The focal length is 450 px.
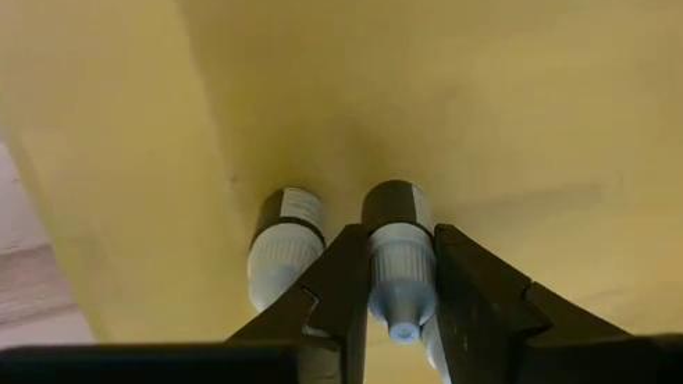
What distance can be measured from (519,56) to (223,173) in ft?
0.297

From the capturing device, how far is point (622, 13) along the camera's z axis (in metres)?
0.121

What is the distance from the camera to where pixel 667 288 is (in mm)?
156

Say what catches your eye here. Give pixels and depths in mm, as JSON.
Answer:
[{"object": "small white-capped food coloring bottle", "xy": [397, 266], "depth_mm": 92}]

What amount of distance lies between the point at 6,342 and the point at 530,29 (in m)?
0.182

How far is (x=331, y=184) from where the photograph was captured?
5.26 inches

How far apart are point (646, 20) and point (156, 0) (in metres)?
0.134

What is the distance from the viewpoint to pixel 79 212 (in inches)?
5.19

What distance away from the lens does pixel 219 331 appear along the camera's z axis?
0.489 feet

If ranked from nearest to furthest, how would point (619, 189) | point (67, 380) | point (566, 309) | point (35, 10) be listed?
point (67, 380) → point (566, 309) → point (35, 10) → point (619, 189)

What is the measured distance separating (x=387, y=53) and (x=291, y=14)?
0.090 feet

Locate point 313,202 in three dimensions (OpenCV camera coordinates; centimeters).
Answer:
(-0.7, 0.3, 12.5)

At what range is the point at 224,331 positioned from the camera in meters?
0.149

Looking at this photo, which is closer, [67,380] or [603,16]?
[67,380]

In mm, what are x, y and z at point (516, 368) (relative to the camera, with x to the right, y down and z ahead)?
(24, 24, 61)

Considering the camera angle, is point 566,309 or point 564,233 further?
point 564,233

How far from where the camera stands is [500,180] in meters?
0.137

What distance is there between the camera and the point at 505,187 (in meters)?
0.138
